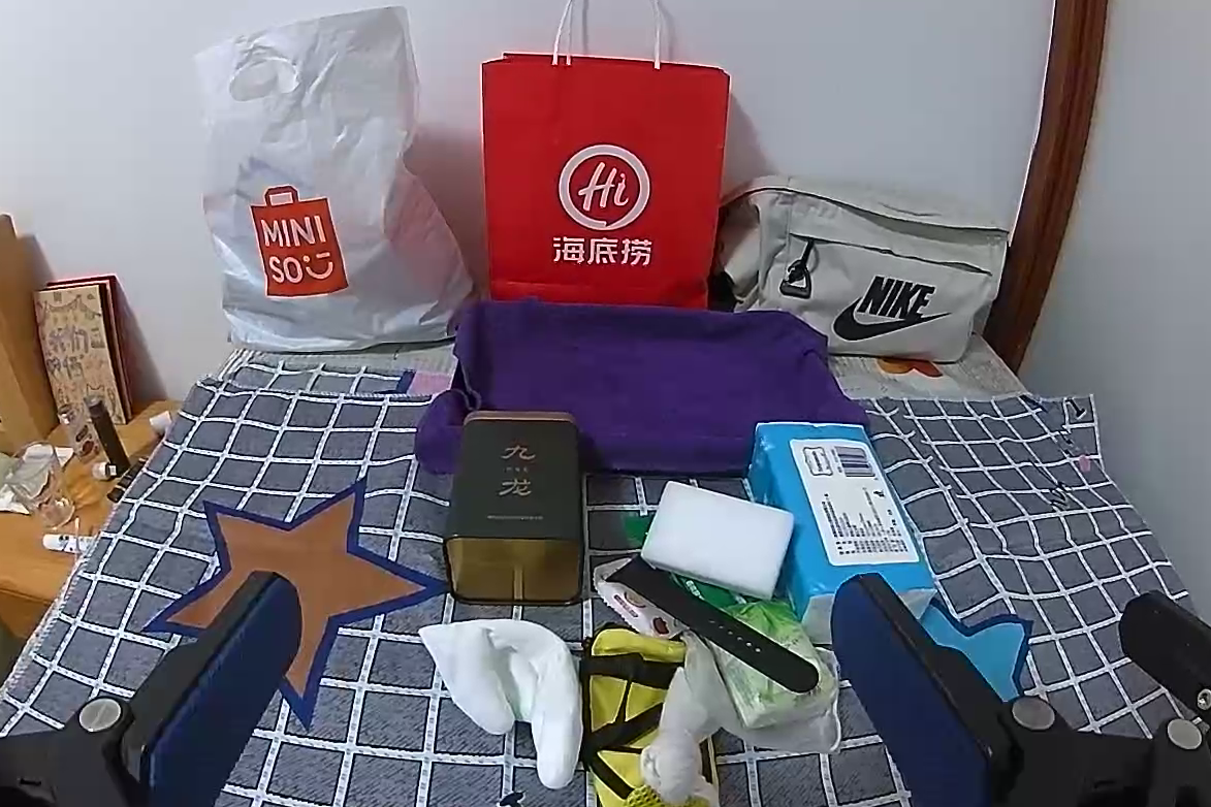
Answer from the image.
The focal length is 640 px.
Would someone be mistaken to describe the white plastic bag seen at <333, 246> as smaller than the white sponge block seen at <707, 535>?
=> Yes.
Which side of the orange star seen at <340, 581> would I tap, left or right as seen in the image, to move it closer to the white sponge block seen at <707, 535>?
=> Left.
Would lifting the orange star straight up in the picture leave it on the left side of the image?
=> Yes.
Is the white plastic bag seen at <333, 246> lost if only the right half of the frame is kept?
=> Yes.
